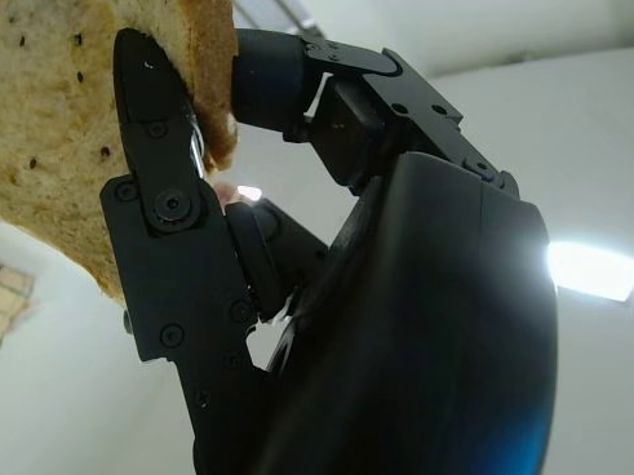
1. Distance of the point at (x=65, y=447) from the lens? Answer in a sentence.
I'd say 3.5 metres.
2. Guess how far the point at (x=0, y=386) is from the lens. Tell me briefly.
Around 3.1 metres.
3. How far is the point at (x=429, y=69) from me, looking through this camera? Tell me briefly.
About 3.5 metres from the camera.
